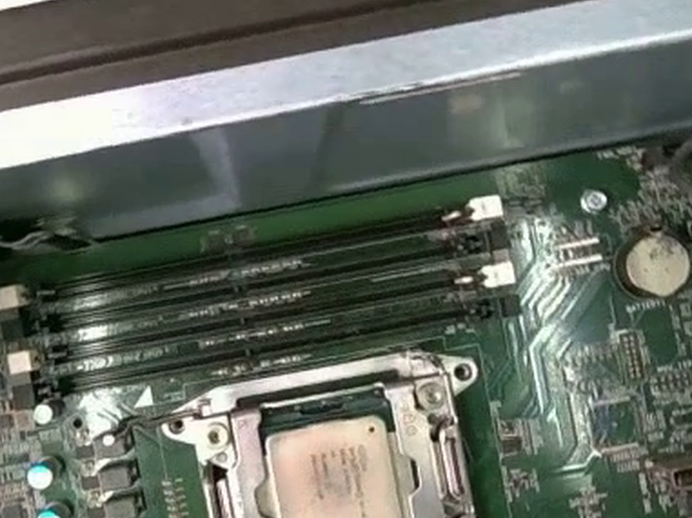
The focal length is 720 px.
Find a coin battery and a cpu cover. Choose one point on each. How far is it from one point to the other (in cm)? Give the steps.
Coin battery: at (656, 262), depth ~ 22.5 cm
Cpu cover: at (438, 468), depth ~ 22.5 cm
Gap in the image plane ~ 9.4 cm
Depth gap = 22.5 - 22.5 = 0.0 cm
Straight-line distance = sqrt(gap in the image plane**2 + depth gap**2) = sqrt(9.4**2 + 0.0**2) = 9.4 cm
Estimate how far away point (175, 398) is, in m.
0.233
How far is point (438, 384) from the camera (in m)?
0.225
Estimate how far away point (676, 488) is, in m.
0.218
